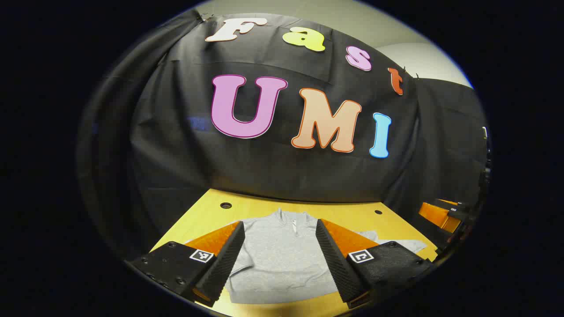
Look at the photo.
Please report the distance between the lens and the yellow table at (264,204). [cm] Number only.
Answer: 60.5
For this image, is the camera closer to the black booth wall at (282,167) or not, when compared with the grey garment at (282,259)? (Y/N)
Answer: N
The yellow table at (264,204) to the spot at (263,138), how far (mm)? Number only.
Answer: 327
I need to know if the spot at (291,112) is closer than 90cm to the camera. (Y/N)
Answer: Y
